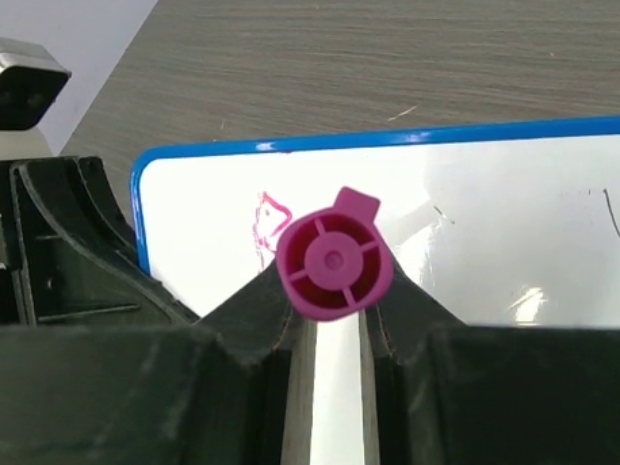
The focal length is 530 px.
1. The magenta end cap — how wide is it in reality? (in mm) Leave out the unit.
17
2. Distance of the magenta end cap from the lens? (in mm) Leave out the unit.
86
